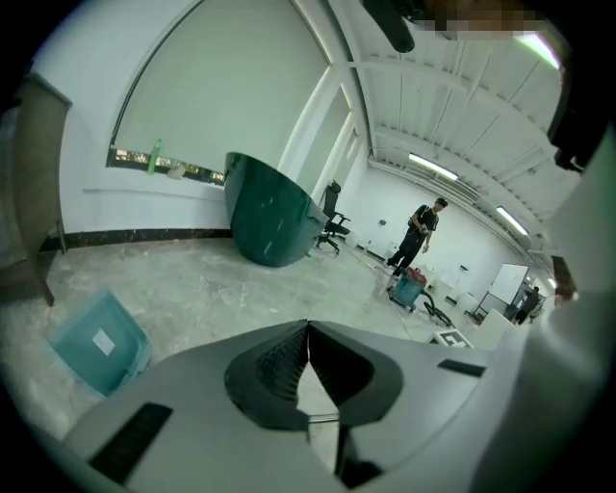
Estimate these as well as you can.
distance from camera to the spot at pixel (201, 139)	32.7 in.
the spot at pixel (294, 163) distance to camera	63.9 in.
depth at the spot at pixel (306, 381)	17.9 in.
the spot at pixel (187, 184) to the spot at pixel (201, 139) dist	16.0 in.
camera depth of the spot at pixel (330, 320)	34.2 in.
the spot at pixel (339, 242) camera depth	156.5 in.
the spot at pixel (376, 313) camera distance	46.0 in.
